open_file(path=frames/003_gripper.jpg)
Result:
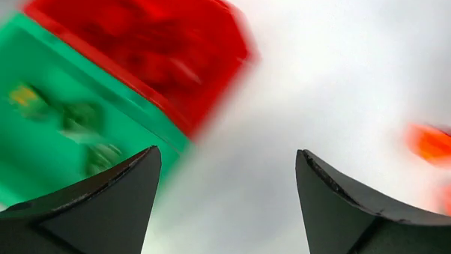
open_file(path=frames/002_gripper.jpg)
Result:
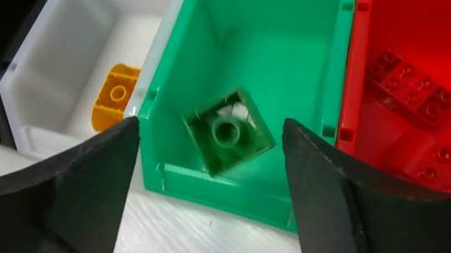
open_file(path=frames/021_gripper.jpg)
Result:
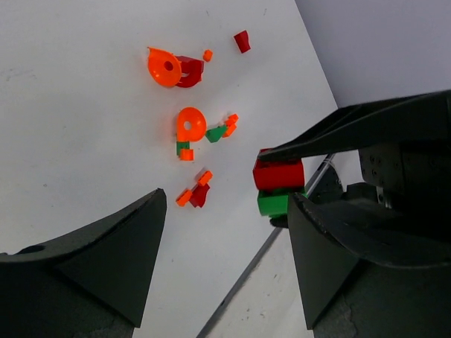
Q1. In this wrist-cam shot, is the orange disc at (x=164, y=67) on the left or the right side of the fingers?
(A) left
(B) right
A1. (A) left

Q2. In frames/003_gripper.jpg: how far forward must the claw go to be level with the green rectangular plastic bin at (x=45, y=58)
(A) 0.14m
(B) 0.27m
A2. (A) 0.14m

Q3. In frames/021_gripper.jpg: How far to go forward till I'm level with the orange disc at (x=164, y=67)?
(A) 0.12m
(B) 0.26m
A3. (B) 0.26m

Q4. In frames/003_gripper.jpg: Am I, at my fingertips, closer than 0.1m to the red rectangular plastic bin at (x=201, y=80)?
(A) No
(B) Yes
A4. (A) No

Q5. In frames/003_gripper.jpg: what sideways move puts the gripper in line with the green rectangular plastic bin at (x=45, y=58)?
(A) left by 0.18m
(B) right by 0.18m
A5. (A) left by 0.18m

